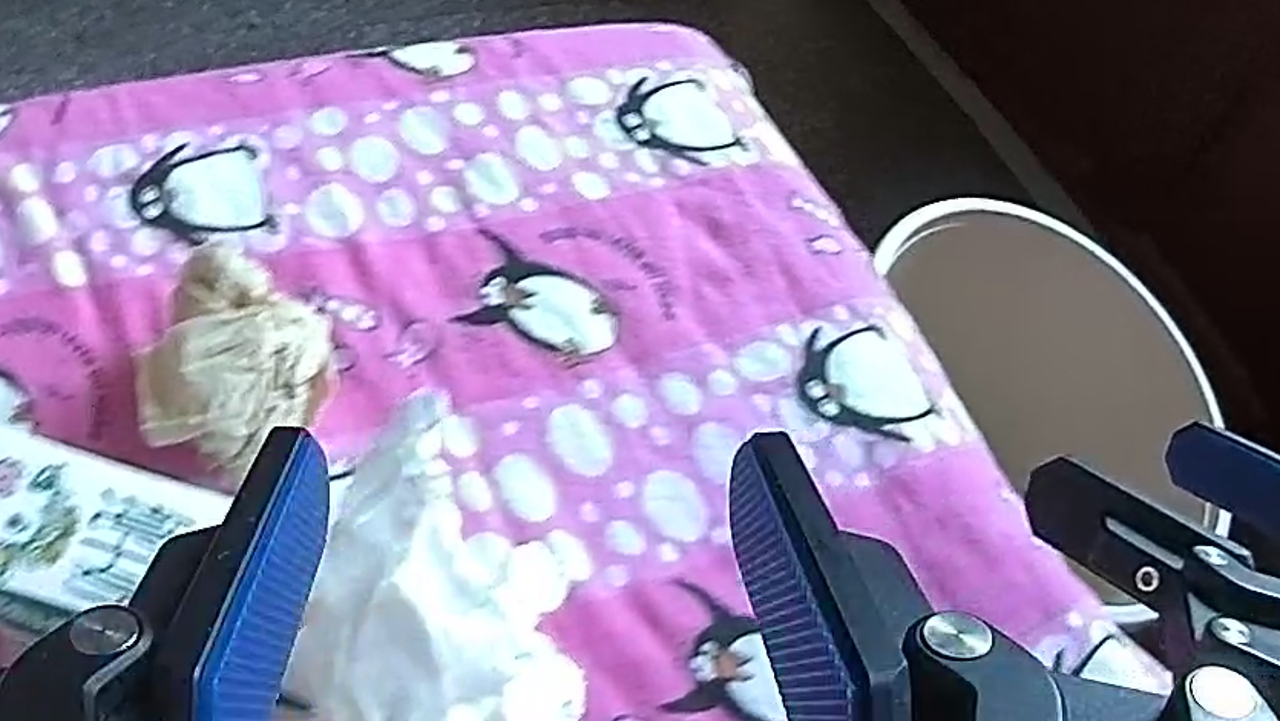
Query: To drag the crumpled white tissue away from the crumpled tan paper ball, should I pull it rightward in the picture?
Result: Yes
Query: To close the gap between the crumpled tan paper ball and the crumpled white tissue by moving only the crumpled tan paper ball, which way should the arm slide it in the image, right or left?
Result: Right
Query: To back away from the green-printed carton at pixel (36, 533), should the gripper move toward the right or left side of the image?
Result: Right
